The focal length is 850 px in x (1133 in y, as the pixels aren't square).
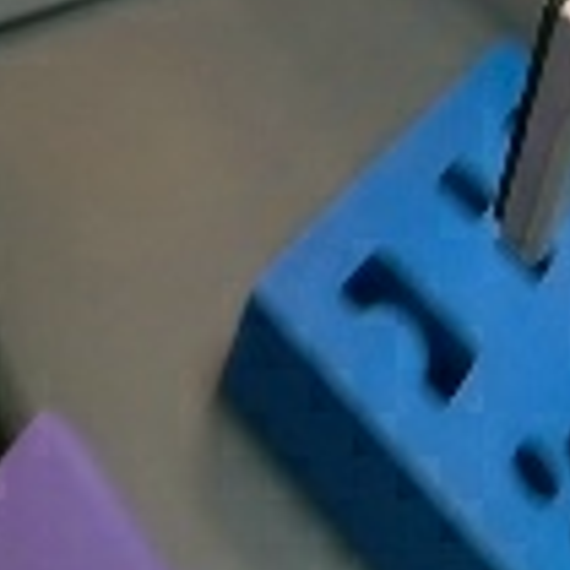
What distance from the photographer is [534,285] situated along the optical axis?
1.175ft

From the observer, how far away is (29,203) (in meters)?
0.356

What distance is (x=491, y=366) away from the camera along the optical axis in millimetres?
325

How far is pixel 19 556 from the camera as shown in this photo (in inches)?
8.23

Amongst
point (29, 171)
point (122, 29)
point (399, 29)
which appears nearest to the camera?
point (29, 171)

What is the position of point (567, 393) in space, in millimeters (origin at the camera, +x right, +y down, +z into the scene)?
(109, 31, 331)

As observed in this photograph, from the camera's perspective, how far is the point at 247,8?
480mm

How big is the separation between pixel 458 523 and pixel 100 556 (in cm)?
12.8

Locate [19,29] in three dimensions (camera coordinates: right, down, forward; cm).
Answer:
(-13.0, -9.4, 40.7)

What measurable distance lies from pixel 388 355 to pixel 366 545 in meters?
0.052

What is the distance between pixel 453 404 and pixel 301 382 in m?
0.055

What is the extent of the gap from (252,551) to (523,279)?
0.141m

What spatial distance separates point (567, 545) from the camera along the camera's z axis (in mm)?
294

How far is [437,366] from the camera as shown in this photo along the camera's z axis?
1.123 feet

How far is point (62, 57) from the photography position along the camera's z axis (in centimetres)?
40.7

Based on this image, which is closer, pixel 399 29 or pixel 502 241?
pixel 502 241

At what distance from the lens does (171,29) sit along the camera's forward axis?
44.5cm

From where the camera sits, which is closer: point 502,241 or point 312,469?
point 312,469

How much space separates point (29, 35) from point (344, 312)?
201 millimetres

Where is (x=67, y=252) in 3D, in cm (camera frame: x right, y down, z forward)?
(-8.9, -1.1, 35.0)

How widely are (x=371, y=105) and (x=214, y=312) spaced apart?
160 millimetres

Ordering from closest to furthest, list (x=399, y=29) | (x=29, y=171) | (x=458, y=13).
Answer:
1. (x=29, y=171)
2. (x=399, y=29)
3. (x=458, y=13)
